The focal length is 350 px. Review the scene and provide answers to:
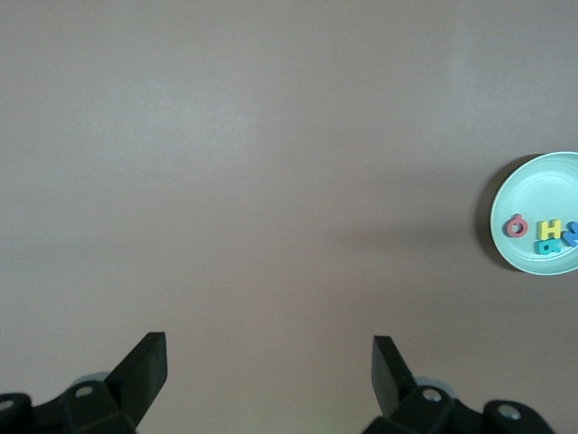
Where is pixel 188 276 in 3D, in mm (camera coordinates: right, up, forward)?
(-182, -97, 614)

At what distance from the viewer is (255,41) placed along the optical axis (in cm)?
53.2

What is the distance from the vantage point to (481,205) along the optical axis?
0.572m

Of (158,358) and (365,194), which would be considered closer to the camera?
(158,358)

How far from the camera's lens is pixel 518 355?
24.63 inches

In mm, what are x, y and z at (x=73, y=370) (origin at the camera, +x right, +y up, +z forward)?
(-415, -284, 660)

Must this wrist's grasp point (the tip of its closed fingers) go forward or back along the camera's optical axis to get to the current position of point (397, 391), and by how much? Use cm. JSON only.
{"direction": "back", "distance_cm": 5.0}

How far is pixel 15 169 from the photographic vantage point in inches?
22.99

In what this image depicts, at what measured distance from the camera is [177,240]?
60.1 cm

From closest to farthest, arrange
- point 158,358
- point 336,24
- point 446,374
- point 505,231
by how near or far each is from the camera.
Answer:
point 158,358 < point 336,24 < point 505,231 < point 446,374

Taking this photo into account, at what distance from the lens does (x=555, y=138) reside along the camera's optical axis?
1.797 feet

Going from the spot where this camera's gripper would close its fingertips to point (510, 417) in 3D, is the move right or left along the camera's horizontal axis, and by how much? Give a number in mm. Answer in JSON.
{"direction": "right", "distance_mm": 69}

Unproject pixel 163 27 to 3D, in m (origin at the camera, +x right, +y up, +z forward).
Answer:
(-0.197, 0.296, 0.532)

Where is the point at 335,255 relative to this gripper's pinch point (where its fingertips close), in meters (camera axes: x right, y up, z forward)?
(0.085, 0.003, 0.433)

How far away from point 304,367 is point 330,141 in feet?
1.337

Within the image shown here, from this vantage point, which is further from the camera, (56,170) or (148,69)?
(56,170)

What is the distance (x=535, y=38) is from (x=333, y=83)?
30.5 cm

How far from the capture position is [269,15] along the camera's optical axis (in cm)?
52.4

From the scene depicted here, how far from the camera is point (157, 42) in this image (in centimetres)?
53.7

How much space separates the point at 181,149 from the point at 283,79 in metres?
0.197

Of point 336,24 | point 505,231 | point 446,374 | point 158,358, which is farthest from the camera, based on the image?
point 446,374

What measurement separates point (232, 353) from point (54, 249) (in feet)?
1.199

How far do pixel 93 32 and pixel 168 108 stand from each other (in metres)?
0.158

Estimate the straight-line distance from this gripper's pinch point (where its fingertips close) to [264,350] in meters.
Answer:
0.507

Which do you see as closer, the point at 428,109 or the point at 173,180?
the point at 428,109

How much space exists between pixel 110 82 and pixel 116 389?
1.854 ft

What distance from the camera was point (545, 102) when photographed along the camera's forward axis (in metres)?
0.537
